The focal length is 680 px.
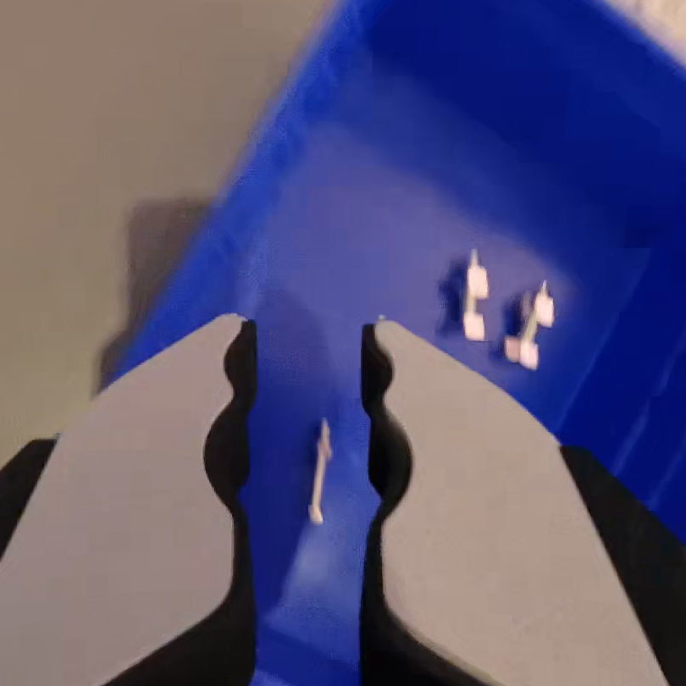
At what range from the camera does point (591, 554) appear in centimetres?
7.8

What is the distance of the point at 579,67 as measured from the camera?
0.285 m

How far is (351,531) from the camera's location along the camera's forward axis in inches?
12.84

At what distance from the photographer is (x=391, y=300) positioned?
33.7cm

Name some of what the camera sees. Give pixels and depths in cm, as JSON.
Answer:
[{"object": "thin bolt", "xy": [319, 473], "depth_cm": 31.6}]

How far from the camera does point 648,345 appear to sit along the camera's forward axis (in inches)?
13.22

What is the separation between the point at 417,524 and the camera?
80 millimetres

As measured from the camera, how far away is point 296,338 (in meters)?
0.323
